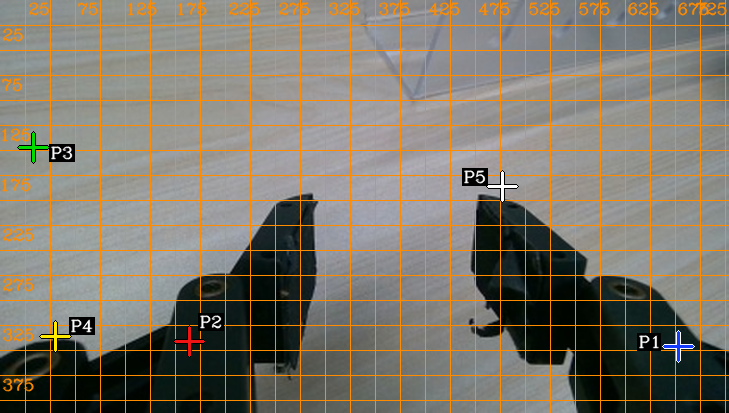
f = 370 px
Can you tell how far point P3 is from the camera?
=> 14.7 cm
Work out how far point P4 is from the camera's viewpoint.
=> 11.6 cm
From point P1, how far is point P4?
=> 15.6 cm
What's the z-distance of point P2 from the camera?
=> 5.6 cm
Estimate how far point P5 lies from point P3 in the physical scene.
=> 19.7 cm
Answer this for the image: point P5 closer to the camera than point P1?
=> Nope
